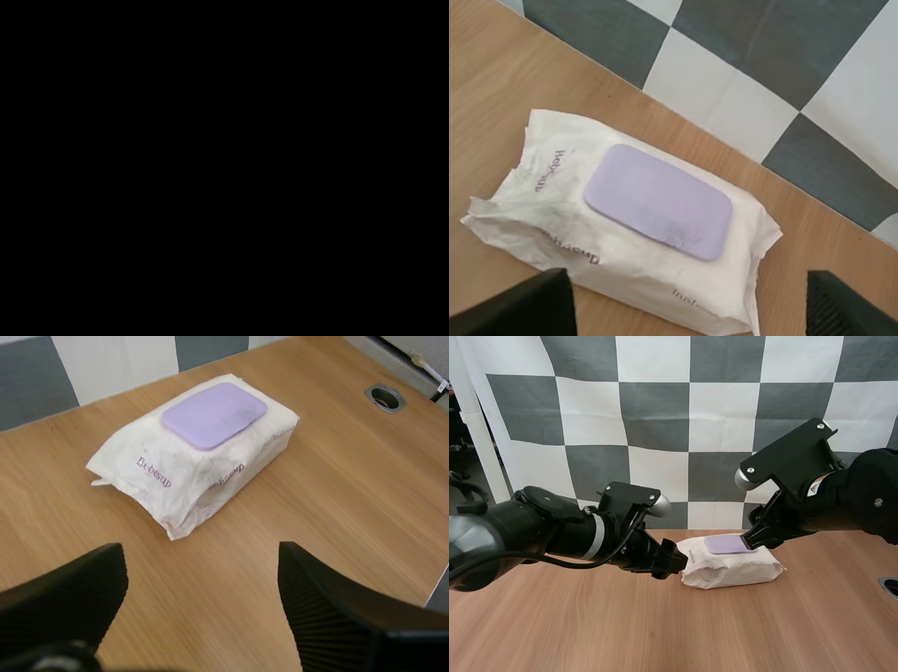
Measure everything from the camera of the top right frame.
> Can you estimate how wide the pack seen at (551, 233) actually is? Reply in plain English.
Around 4.9 inches, I'd say.
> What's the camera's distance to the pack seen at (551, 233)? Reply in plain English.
It's 11.4 inches away.
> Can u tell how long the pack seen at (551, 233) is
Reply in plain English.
I make the pack seen at (551, 233) about 8.6 inches.
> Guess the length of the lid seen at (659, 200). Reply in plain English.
My estimate is 4.3 inches.
